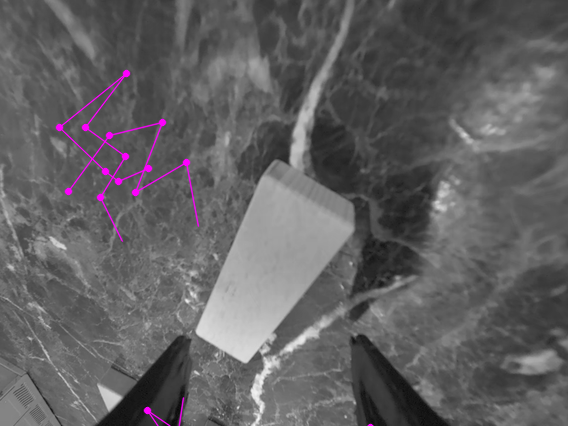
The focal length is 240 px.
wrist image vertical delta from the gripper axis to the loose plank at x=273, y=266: up 39 mm
